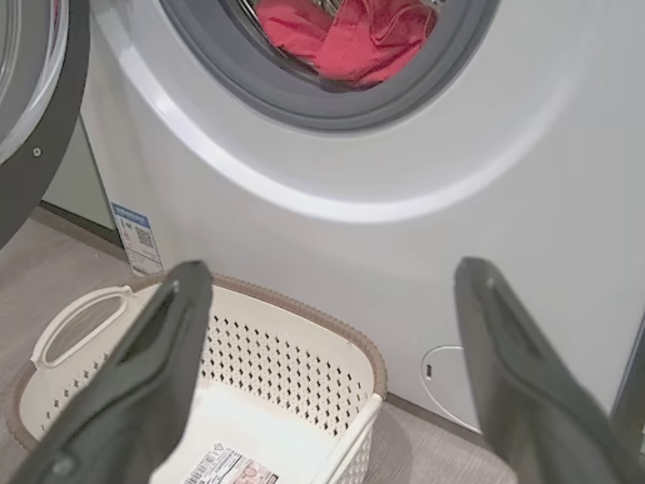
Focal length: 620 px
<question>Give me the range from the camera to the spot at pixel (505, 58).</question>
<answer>422 mm</answer>
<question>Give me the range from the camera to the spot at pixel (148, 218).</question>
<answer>773 mm</answer>
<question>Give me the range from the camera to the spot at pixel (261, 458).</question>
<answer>653 mm</answer>
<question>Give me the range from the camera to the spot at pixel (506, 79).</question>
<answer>429 mm</answer>
